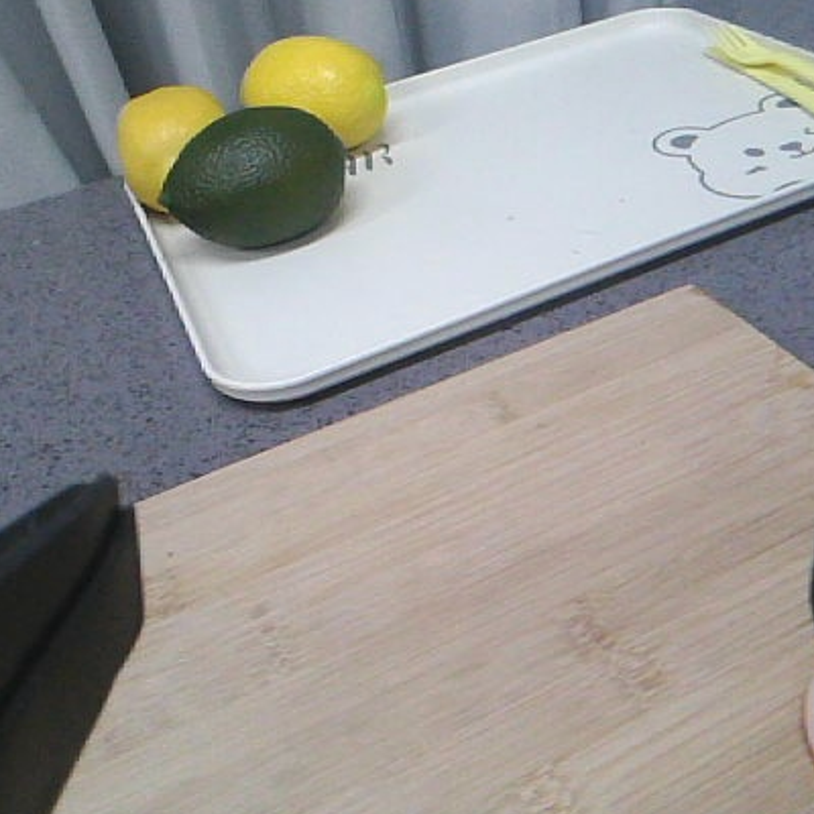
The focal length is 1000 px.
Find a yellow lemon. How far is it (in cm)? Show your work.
Location: (316, 74)
Endpoints: (257, 57), (385, 111)
Apparent size = sqrt((385 - 257)**2 + (111 - 57)**2) = 139 px
Real size ~ 7.4 cm
Depth = focal length * real size / apparent size = 1000 * 7.4 / 139 = 53.2 cm
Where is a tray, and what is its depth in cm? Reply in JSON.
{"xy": [534, 169], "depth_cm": 51.8}
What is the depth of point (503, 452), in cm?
32.5
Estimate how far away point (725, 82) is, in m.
0.58
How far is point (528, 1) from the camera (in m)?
0.68
